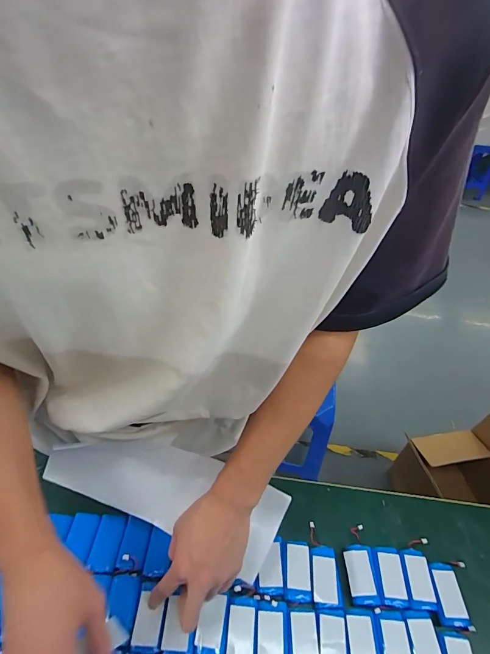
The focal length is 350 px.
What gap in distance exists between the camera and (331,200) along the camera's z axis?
23.8cm

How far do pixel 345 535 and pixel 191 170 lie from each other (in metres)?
0.533

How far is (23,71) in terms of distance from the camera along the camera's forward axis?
0.479 feet

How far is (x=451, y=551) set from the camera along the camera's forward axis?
0.509 metres

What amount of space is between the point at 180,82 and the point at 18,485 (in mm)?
361

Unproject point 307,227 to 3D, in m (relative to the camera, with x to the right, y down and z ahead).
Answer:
(0.044, -0.070, 0.250)

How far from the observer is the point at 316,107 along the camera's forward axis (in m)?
0.185

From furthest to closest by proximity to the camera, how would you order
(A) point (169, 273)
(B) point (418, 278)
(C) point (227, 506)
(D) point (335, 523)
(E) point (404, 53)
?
(D) point (335, 523) → (C) point (227, 506) → (B) point (418, 278) → (A) point (169, 273) → (E) point (404, 53)

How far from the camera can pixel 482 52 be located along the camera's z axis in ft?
0.612

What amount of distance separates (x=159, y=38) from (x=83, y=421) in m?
0.320

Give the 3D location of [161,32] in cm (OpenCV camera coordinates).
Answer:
(-3.5, -12.2, 14.6)

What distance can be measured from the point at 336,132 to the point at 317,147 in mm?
13

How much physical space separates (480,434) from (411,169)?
3.700 feet

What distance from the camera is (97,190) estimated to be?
18.8cm

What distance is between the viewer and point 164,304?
0.254m

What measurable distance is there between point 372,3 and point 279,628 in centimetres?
57.4

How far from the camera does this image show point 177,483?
457mm

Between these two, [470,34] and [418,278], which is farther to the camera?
[418,278]

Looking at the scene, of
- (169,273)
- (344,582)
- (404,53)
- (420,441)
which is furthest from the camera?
(420,441)

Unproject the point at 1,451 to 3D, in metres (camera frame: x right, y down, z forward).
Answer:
(-0.229, 0.117, 0.332)

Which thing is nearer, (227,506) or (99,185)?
(99,185)

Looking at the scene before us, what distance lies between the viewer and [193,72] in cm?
15.7

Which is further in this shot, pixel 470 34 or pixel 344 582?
pixel 344 582
